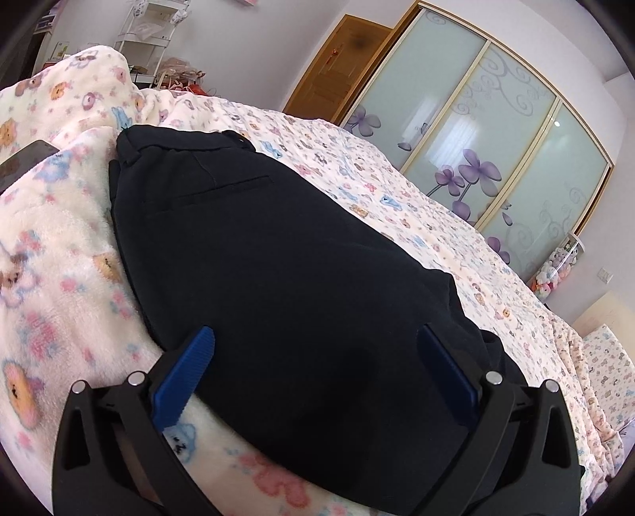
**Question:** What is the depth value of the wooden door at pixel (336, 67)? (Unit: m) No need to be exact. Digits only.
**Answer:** 2.29

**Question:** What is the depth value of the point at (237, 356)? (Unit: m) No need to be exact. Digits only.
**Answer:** 0.11

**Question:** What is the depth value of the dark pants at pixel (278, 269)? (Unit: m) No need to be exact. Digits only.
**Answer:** 0.16

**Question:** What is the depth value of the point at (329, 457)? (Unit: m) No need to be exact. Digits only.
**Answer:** 0.10

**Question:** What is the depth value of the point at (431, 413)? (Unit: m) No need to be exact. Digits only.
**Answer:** 0.14

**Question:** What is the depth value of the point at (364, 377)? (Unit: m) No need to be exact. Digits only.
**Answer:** 0.14

